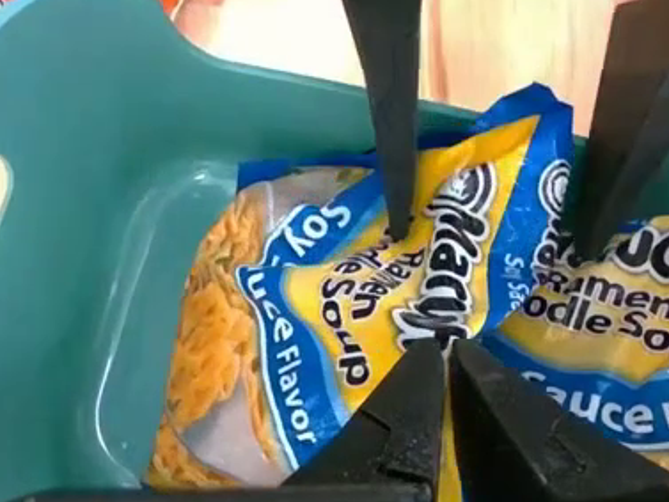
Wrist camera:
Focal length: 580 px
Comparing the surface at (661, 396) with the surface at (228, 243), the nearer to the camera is the surface at (661, 396).
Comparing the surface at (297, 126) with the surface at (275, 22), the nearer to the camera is the surface at (297, 126).
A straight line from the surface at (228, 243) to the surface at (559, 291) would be 0.09 meters long.
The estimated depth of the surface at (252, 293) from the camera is 0.15 meters.
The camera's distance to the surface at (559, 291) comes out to 0.14 meters.
